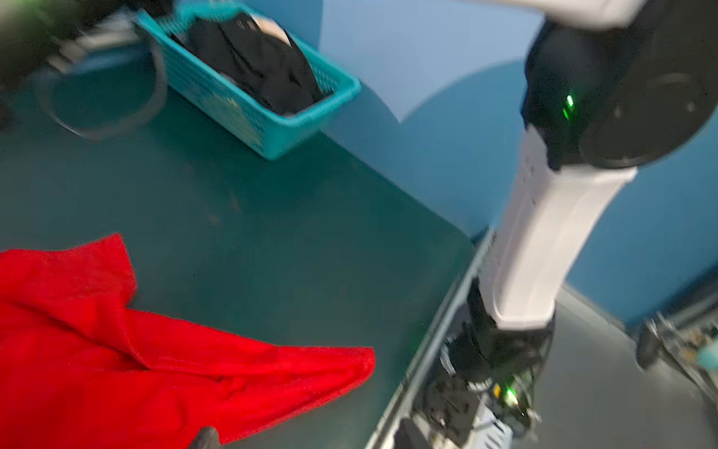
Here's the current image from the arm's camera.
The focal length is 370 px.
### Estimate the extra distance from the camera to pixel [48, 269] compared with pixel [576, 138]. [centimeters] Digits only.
10.2

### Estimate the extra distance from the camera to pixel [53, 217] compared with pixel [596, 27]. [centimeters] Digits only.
18.8

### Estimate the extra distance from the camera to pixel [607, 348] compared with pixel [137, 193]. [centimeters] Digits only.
19.5

